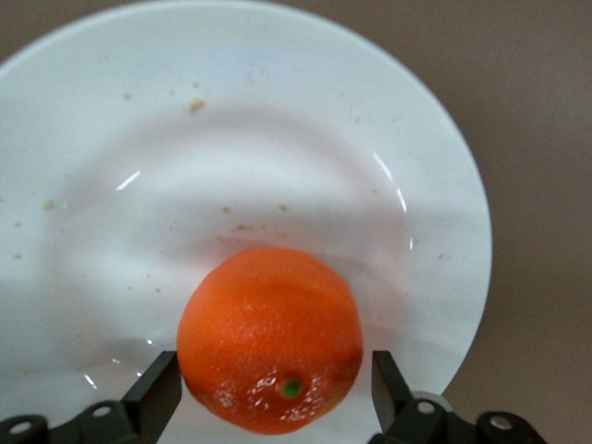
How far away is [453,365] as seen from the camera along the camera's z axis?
0.18m

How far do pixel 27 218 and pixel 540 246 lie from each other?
0.782 feet

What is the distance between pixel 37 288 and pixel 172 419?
0.09 metres

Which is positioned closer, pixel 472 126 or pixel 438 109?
pixel 438 109

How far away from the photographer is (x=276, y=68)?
127 millimetres

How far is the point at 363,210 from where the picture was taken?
0.531 ft

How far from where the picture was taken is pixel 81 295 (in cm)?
15.2

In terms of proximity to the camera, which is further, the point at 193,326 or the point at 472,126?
the point at 472,126

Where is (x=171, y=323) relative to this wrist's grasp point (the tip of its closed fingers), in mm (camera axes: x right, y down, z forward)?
(-49, -17, 1)

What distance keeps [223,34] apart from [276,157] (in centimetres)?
4.8

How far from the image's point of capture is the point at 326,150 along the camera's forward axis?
0.14 meters

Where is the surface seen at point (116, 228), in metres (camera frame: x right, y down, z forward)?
(-0.074, 0.001, 0.144)

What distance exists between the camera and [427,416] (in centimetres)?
10.2

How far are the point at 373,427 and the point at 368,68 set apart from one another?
0.553 ft

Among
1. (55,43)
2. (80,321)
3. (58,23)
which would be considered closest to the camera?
(55,43)

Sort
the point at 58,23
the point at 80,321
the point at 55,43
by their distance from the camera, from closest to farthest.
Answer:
the point at 55,43 < the point at 58,23 < the point at 80,321

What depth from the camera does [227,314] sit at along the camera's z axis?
12.5cm

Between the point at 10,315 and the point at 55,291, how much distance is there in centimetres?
1.9

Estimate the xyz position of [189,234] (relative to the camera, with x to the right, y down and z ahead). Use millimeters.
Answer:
(-47, 4, 152)

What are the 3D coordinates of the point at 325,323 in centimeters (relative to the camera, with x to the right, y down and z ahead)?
(0.9, 3.5, 12.8)

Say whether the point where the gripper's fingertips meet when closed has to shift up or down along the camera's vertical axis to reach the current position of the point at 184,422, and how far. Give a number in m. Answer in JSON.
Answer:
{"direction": "down", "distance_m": 0.035}

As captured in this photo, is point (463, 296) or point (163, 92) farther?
point (463, 296)

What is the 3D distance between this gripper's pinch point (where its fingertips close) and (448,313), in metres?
0.08

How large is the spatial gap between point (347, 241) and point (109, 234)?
10.1cm

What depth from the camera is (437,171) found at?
0.486ft

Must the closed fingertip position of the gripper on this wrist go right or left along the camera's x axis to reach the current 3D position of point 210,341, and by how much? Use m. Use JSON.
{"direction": "left", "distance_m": 0.021}

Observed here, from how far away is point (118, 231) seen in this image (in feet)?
0.48
